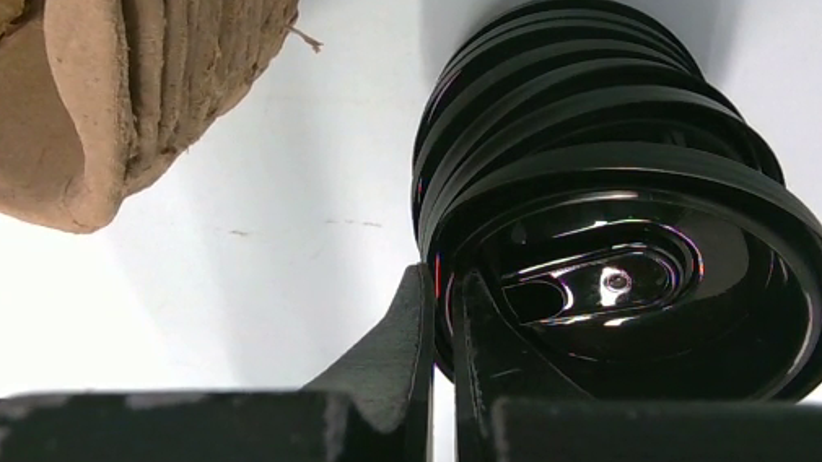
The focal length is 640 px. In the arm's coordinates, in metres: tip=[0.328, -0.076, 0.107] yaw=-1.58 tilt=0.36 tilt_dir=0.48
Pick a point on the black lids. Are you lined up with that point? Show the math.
Black lids: pixel (559, 85)
Spot straight below the gripper: (494, 112)
Gap right in the picture ≈ 0.023 m
Gap up in the picture ≈ 0.042 m
Picture right, in the arm's axes = (cos(yaw), sin(yaw)) = (cos(-1.58), sin(-1.58)) = (-0.009, -1.000)
Picture up, in the arm's axes = (-sin(yaw), cos(yaw)) = (1.000, -0.009)
Move = gap right × picture right + gap up × picture up = 0.023 × (-0.009, -1.000) + 0.042 × (1.000, -0.009) = (0.042, -0.023) m
Goal = tip + move = (0.328, -0.076) + (0.042, -0.023) = (0.370, -0.099) m
Length of the move = √(0.042² + (-0.023)²) = 0.048 m
Lined up (within 0.02 m)? 0.048 ≥ 0.02, so no
